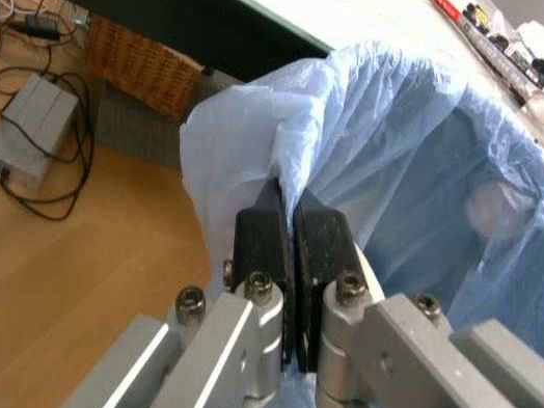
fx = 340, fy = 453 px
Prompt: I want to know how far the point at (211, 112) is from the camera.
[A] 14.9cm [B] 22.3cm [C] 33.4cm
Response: [A]

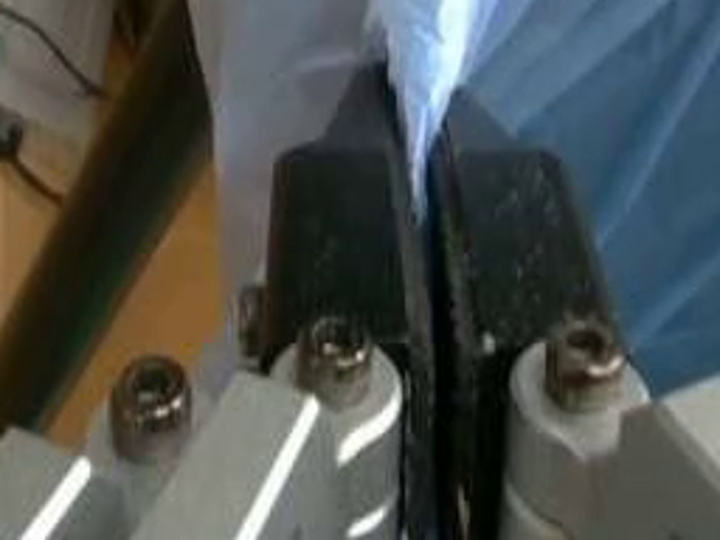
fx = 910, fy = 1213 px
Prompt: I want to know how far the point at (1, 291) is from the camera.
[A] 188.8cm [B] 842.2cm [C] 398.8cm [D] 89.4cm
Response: [D]

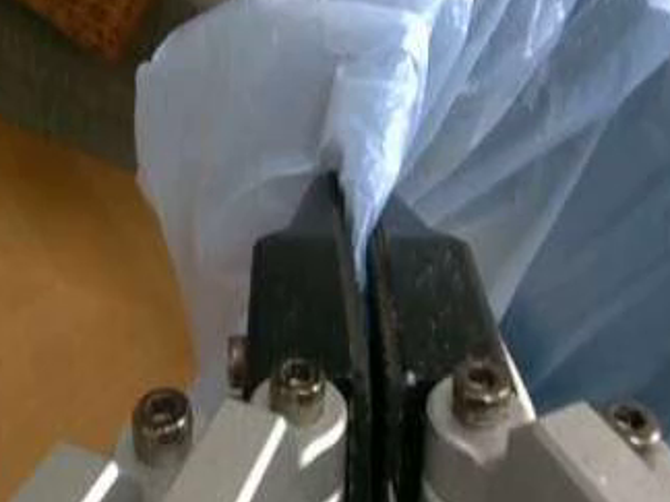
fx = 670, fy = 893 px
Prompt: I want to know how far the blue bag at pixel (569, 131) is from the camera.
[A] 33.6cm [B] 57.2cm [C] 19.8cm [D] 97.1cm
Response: [C]

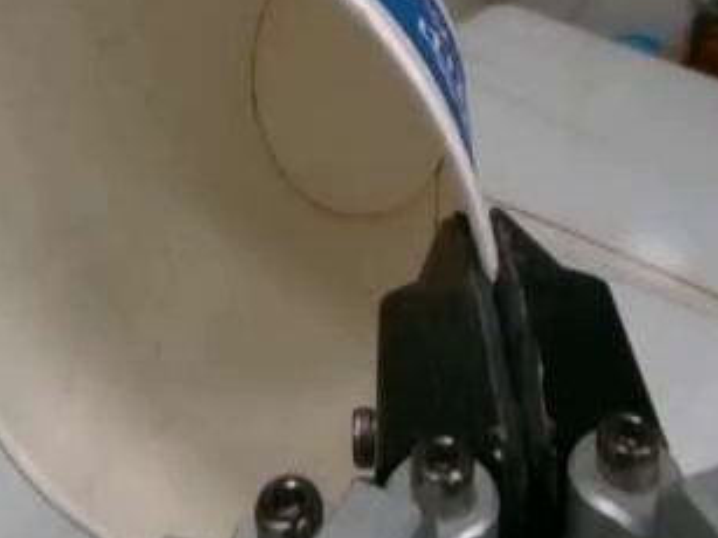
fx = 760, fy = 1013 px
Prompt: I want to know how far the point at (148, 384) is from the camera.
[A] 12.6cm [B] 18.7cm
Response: [B]

